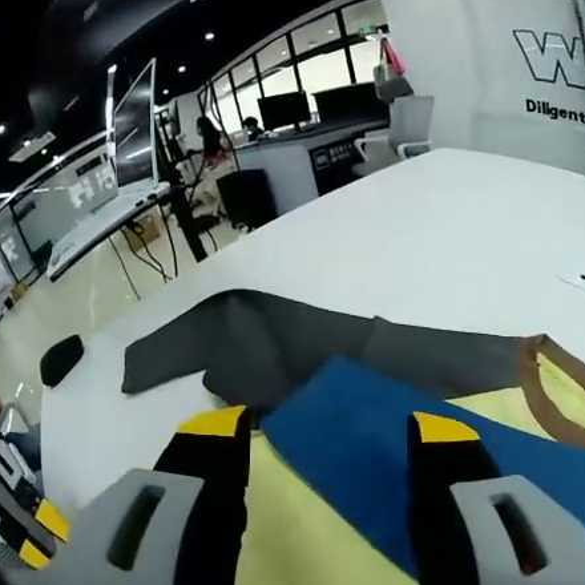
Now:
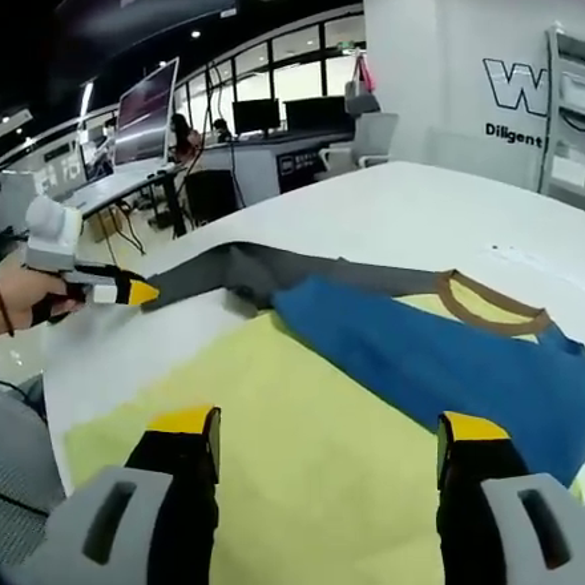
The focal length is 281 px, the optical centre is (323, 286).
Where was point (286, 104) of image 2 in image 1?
[315, 95]
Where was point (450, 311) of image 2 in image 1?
[536, 420]
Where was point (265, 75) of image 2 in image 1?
[289, 68]
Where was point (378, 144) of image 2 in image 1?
[416, 129]
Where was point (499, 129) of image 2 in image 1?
[540, 105]
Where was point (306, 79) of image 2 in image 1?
[332, 68]
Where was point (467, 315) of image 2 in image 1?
[559, 424]
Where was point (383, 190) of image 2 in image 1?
[431, 190]
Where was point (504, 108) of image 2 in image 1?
[542, 82]
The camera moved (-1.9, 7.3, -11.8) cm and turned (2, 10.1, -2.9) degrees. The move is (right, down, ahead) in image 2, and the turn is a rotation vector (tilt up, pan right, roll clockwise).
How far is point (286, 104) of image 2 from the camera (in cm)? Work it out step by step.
In image 1: (315, 95)
Lens distortion: too large to triangulate
Depth by eye ≈ 323.5 cm
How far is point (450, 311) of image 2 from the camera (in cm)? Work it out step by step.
In image 1: (536, 420)
Lens distortion: too large to triangulate
Depth by eye ≈ 26.4 cm
